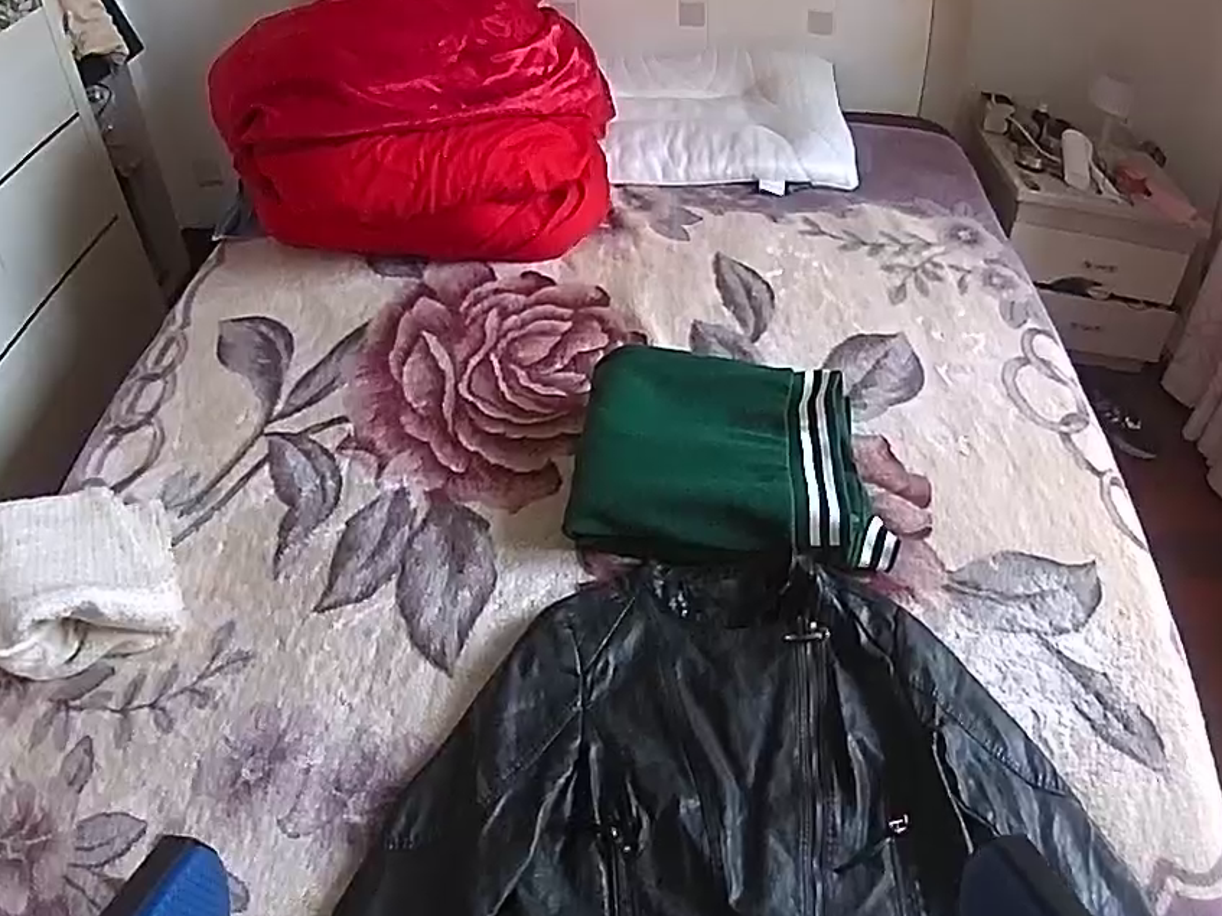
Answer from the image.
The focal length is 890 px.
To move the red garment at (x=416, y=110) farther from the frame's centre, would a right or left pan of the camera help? Right.
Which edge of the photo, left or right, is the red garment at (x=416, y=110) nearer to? Left.
